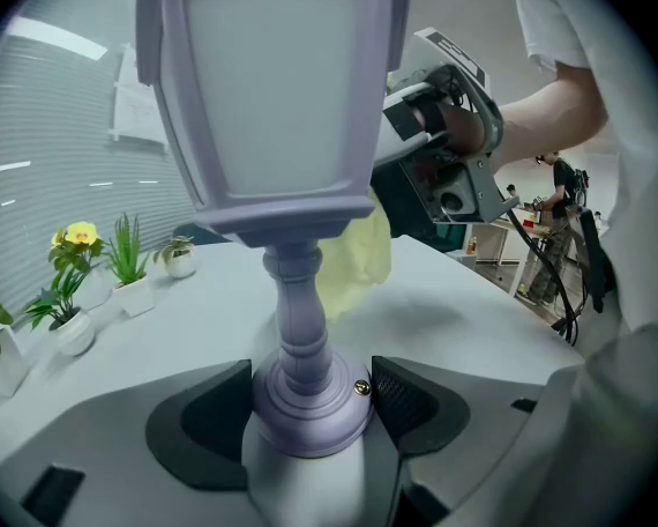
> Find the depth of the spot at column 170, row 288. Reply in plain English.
22.7 cm, roughly.
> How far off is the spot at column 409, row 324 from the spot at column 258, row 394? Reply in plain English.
roughly 14.9 cm
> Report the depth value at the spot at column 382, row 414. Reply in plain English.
7.0 cm from the camera.
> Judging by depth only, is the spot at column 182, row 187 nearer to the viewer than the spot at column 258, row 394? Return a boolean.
False
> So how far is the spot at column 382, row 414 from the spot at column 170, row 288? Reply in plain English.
34.0 cm or so.
